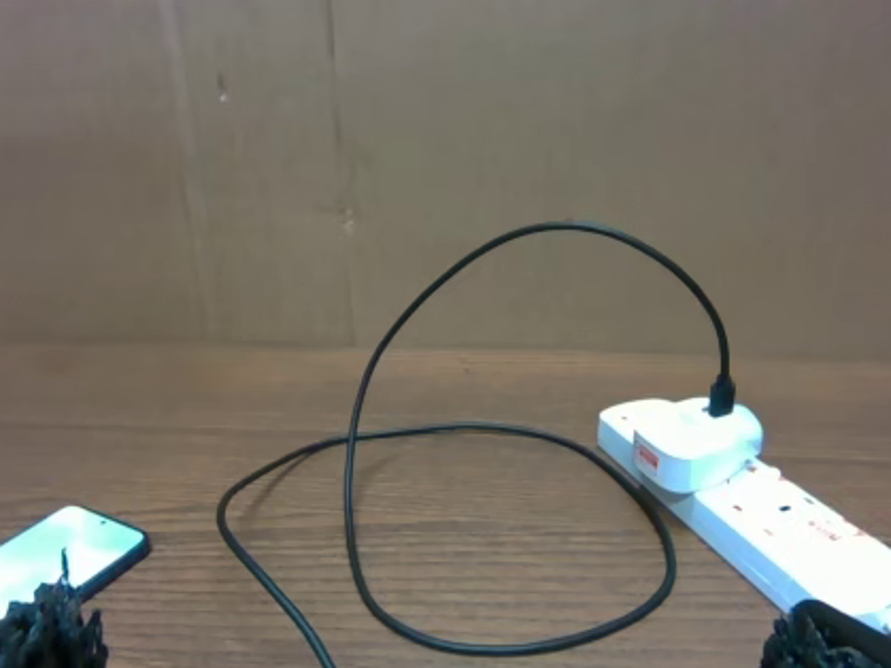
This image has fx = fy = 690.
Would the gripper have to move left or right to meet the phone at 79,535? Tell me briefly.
Easy: left.

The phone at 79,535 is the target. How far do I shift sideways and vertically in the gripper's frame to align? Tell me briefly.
Move 8.5 inches to the left and 6.9 inches down.

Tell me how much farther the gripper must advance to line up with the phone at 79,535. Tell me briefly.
9.9 inches ahead.

